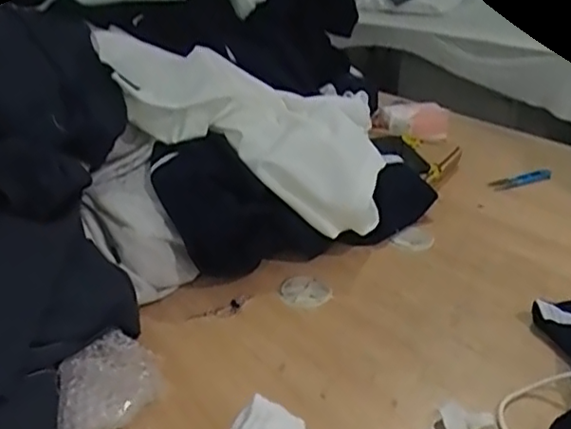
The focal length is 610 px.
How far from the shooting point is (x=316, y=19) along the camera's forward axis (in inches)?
41.52

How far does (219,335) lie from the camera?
26.68 inches

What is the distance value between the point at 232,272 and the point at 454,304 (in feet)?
0.910

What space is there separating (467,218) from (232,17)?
1.567 ft

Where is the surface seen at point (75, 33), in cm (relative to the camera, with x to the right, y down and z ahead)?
(-26.7, -23.0, 77.6)

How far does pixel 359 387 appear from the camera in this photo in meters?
0.613

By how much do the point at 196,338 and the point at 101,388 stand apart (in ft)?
0.422

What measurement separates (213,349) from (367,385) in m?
0.165

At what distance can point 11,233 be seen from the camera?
684 millimetres

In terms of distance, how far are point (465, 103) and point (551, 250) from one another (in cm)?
148.3

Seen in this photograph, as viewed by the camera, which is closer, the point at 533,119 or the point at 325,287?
the point at 325,287

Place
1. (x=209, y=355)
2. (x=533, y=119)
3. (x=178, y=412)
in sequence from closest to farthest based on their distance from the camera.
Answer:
(x=178, y=412) → (x=209, y=355) → (x=533, y=119)

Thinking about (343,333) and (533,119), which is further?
(533,119)

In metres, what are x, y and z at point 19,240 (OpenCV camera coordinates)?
(-0.304, 0.030, 0.697)

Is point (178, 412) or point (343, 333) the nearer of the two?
point (178, 412)

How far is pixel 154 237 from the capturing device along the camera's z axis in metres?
0.732

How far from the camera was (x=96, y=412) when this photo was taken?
550 millimetres

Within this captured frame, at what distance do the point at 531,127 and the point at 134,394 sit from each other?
188.5 cm

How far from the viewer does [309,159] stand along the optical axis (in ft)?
2.550

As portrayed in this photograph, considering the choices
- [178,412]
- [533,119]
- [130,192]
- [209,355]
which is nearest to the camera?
[178,412]

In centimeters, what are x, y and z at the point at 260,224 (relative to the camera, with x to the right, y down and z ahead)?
(-3.2, 1.3, 78.2)

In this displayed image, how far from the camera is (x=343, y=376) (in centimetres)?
62.7

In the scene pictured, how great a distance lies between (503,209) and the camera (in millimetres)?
938
